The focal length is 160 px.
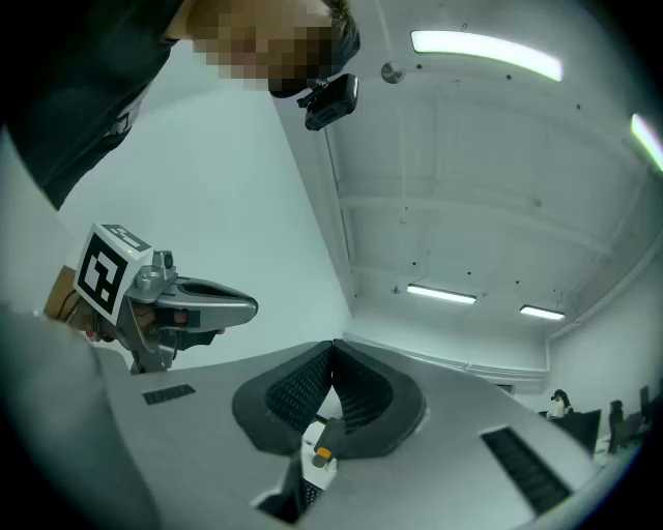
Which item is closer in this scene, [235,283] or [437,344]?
[235,283]

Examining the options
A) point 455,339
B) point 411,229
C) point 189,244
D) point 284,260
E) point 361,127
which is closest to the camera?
point 189,244

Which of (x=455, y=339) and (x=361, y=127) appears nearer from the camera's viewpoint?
(x=361, y=127)

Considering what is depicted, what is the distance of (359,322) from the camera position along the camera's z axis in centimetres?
361.0

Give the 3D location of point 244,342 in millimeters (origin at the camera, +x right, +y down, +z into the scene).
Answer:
(-640, 573, 1001)

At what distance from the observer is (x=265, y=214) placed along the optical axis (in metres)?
1.088

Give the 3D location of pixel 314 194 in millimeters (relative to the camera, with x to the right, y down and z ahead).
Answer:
(-240, -967, 2035)

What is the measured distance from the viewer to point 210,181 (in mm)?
675

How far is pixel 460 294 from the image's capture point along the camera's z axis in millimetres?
2089

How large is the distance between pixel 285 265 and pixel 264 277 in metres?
0.255

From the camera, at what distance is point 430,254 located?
2.498 m

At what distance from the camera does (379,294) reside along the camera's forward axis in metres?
3.847

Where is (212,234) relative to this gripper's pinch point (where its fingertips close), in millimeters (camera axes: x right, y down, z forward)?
(-654, -220, 635)

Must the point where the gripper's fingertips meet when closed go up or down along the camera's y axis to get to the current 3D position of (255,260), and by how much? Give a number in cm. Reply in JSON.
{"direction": "up", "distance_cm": 8.3}

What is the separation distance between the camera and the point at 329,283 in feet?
7.644

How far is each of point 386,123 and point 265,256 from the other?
2.021m

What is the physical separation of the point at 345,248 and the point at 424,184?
1714 millimetres

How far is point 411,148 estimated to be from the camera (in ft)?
5.059

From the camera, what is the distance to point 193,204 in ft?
2.014

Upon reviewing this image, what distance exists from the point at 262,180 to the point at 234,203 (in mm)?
306

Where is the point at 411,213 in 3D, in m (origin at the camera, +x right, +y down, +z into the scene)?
(1.205, -0.768, 2.159)

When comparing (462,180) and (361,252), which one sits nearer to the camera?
(462,180)

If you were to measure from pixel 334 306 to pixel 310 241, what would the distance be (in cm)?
132.4

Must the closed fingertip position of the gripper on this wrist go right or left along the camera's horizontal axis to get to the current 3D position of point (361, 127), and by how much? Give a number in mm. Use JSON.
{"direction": "right", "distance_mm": 375}

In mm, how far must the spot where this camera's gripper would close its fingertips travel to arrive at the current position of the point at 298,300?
1585

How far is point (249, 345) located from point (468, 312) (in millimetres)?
4191

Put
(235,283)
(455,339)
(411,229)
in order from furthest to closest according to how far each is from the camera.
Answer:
(455,339), (411,229), (235,283)
